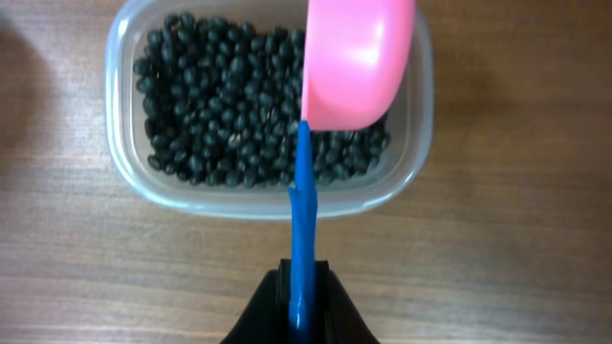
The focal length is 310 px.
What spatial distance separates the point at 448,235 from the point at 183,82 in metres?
0.203

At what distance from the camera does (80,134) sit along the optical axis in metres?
0.227

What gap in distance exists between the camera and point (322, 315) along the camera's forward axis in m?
0.074

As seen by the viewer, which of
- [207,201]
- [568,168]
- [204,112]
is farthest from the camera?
[568,168]

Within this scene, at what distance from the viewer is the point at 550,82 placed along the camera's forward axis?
0.716 ft

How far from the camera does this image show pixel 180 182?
172 millimetres

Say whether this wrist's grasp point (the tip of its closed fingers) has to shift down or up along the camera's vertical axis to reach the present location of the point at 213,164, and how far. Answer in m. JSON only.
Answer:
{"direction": "up", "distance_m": 0.039}

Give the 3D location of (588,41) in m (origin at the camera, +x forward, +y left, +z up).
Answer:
(0.217, -0.202, 0.092)

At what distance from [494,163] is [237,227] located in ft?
0.625

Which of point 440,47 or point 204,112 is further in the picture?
point 440,47

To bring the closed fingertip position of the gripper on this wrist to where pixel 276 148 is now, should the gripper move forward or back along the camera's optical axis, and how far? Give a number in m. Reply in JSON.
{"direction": "forward", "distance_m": 0.090}

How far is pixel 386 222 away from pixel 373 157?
6.3 centimetres

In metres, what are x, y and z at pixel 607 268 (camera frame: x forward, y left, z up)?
(0.219, -0.217, -0.069)

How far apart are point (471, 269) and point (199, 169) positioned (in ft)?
0.653

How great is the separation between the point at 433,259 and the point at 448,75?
13.2 centimetres

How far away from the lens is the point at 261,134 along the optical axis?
0.616ft

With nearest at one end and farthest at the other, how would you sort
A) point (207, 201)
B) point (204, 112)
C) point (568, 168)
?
1. point (207, 201)
2. point (204, 112)
3. point (568, 168)

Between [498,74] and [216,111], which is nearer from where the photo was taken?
[216,111]

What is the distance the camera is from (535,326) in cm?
22.0

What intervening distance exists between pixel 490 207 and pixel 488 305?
0.070m

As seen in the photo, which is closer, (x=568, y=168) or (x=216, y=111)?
(x=216, y=111)

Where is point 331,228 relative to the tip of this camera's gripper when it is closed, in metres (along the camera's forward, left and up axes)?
(0.129, -0.021, -0.007)

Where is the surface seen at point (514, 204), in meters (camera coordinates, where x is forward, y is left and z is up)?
(0.220, -0.152, -0.024)

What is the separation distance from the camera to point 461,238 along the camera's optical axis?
0.725 feet

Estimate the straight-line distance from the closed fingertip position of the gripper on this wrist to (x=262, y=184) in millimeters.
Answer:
89

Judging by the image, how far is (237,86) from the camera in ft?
0.598

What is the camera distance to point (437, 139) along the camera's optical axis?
0.724 feet
